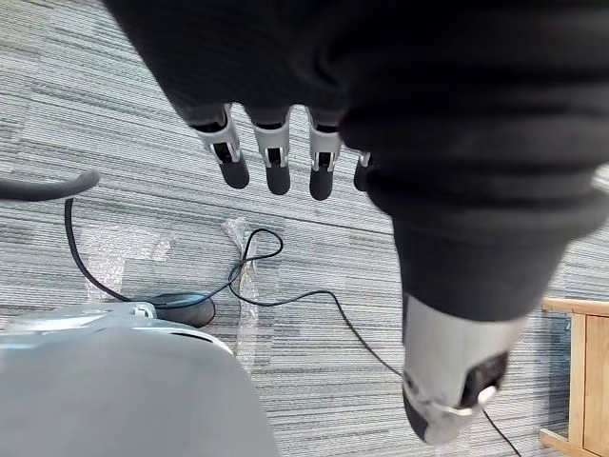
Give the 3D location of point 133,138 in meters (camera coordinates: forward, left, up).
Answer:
(0.555, 0.343, 0.194)

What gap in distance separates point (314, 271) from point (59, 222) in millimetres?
488

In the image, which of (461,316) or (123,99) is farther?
(123,99)

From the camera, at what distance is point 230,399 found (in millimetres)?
179

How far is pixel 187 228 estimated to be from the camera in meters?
0.575

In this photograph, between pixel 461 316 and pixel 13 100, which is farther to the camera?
pixel 13 100

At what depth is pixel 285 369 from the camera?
0.620 metres

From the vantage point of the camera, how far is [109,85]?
1.799 ft

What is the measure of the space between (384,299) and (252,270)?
0.332 meters

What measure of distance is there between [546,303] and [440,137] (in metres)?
1.068

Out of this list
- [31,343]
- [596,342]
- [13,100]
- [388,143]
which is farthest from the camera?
[596,342]

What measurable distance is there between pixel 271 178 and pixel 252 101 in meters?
0.114

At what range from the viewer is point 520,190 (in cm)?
4.3

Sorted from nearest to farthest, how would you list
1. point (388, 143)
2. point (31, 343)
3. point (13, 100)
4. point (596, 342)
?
point (388, 143), point (31, 343), point (13, 100), point (596, 342)

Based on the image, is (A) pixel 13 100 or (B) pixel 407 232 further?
(A) pixel 13 100

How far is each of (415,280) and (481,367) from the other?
0.078ft

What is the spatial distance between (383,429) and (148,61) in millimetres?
830

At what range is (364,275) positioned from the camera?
2.287ft

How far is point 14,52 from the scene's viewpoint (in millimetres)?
504

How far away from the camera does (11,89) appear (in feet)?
1.640

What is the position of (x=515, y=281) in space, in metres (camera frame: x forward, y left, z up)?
(0.055, -0.039, -0.008)

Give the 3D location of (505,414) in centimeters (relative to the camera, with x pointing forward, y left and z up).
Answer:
(80.3, -54.0, -48.8)

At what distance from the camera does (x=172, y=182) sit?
1.876 feet
